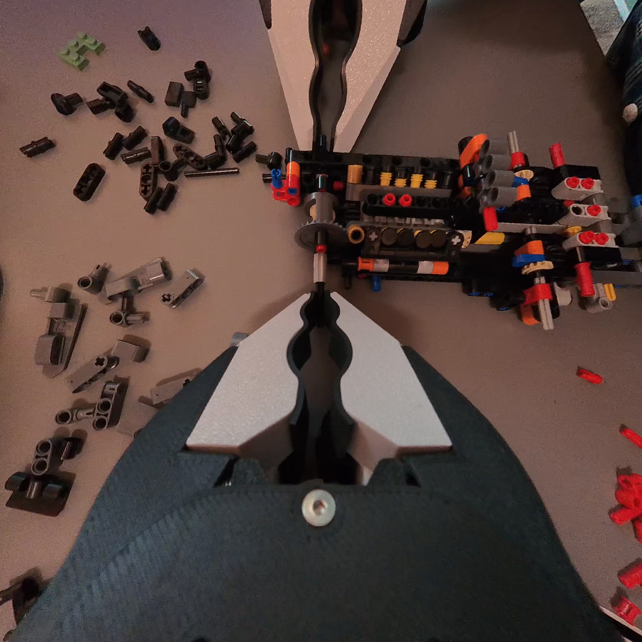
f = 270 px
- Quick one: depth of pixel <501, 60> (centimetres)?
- 19.8 centimetres
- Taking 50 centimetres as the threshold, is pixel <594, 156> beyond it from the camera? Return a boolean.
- false
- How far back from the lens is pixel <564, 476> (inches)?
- 5.7 inches
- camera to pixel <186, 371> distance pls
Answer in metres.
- 0.143 metres
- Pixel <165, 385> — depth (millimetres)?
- 134 millimetres
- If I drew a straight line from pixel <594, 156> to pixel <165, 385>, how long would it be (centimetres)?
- 30.8 centimetres
